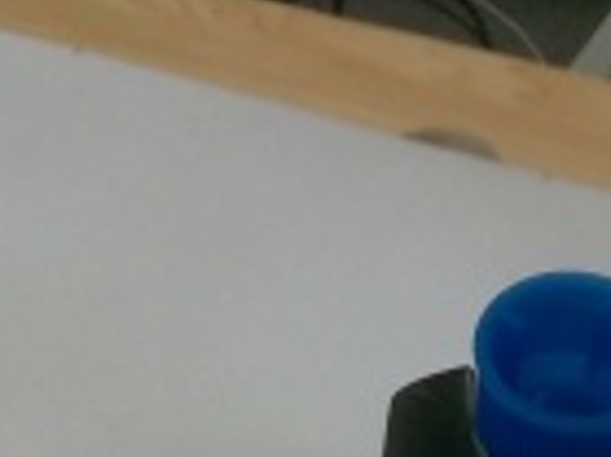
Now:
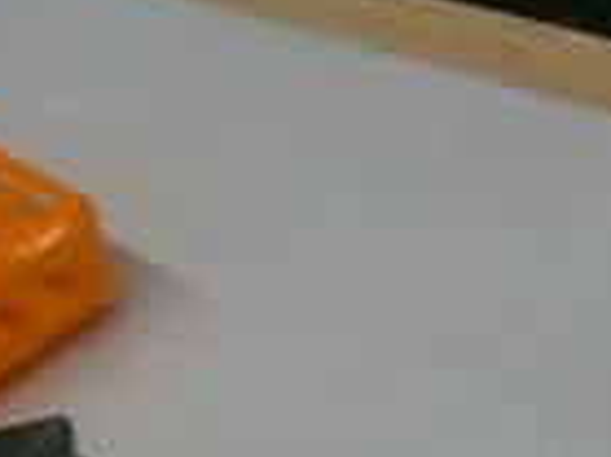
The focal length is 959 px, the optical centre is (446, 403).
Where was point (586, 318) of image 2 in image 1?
[74, 298]
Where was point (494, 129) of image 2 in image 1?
[11, 89]
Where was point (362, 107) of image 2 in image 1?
out of view
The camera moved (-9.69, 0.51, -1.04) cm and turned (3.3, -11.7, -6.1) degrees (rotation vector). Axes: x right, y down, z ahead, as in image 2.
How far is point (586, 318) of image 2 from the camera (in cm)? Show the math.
In image 1: (74, 298)
Lens distortion: small
Without the rotation = (74, 298) rotated by (-3.3, 11.7, 6.1) degrees = (296, 331)
Parallax in x = 296 − 586 = -290 px
Pixels from centre = 296 − 446 = -150 px
Depth = (focal length × move right − pixels from centre × move ahead) / parallax = (959 × (-9.69) − (-150) × (-1.04)) / (-290) = (-9292.71 − 156) / (-290) = -9448.71 / (-290) = 32.6 cm
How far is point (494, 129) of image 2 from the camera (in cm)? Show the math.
In image 1: (11, 89)
Lens distortion: small
Without the rotation = (11, 89) rotated by (-3.3, 11.7, 6.1) degrees = (264, 136)
Parallax in x = 264 − 494 = -230 px
Pixels from centre = 264 − 446 = -182 px
Depth = (focal length × move right − pixels from centre × move ahead) / parallax = (959 × (-9.69) − (-182) × (-1.04)) / (-230) = (-9292.71 − 189.28) / (-230) = -9481.99 / (-230) = 41.2 cm
